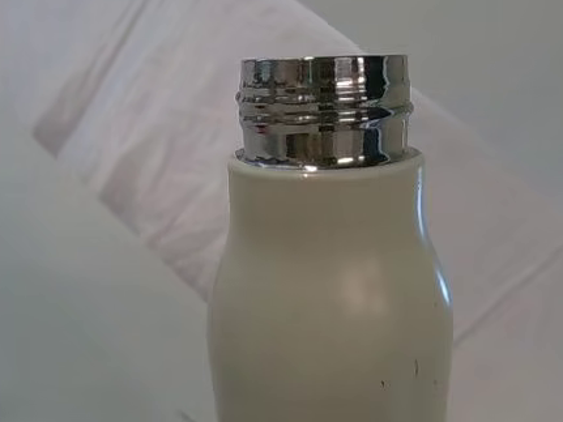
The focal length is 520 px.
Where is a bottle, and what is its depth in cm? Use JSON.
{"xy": [331, 314], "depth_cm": 12.0}
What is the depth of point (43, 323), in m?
0.364
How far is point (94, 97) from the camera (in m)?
0.648
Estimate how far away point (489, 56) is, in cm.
67.5
